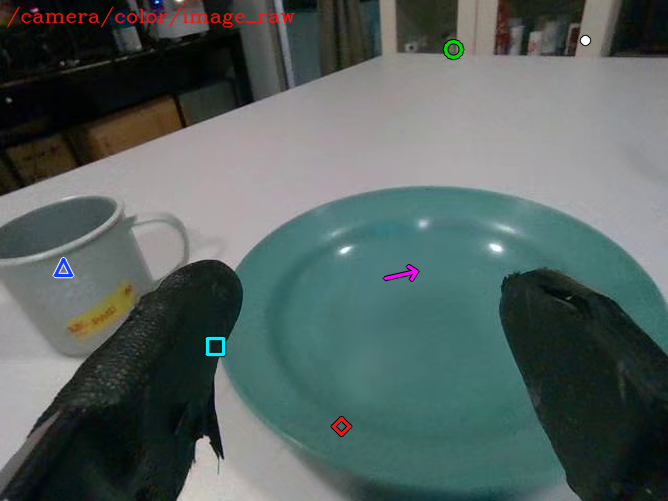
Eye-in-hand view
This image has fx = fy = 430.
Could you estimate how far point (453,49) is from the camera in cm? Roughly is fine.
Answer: 129 cm
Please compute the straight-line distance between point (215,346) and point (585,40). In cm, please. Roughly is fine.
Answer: 123 cm
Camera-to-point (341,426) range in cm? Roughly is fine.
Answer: 19 cm
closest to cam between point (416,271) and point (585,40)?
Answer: point (416,271)
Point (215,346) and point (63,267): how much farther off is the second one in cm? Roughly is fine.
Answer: 15 cm
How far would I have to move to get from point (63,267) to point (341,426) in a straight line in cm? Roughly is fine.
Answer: 17 cm
